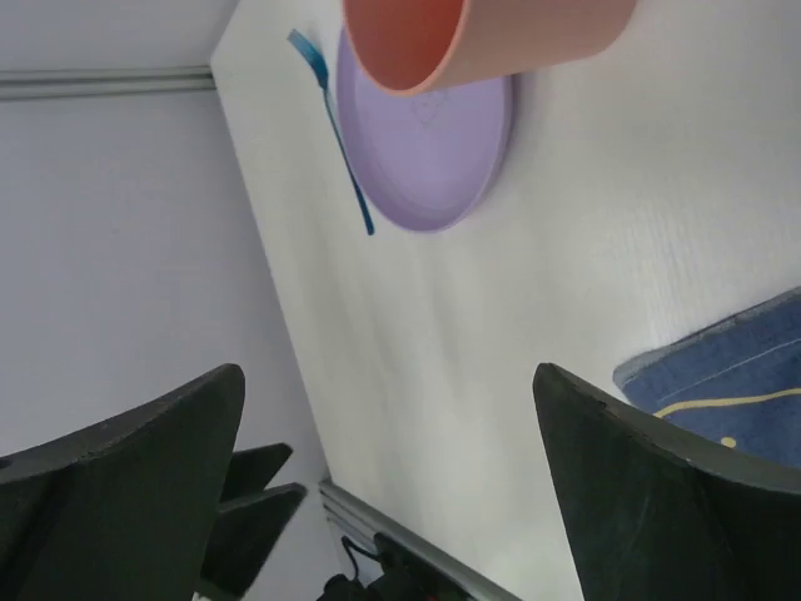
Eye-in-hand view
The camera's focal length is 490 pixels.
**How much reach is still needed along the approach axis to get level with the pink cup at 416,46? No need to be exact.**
6 in

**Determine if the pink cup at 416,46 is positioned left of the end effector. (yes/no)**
No

